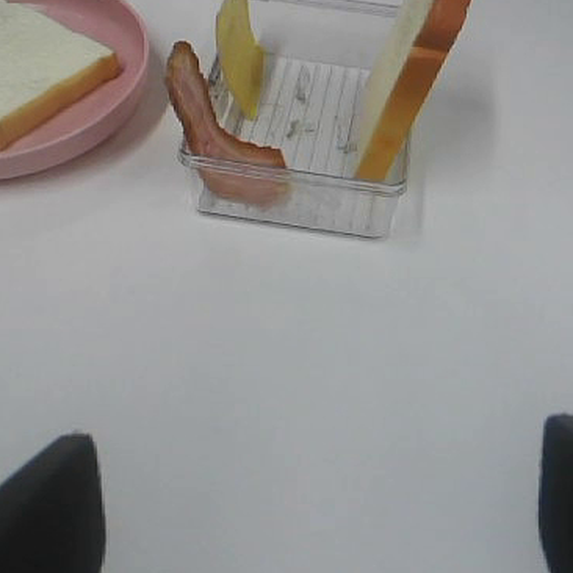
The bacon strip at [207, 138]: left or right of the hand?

Left

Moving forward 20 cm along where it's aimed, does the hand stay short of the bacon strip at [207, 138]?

Yes

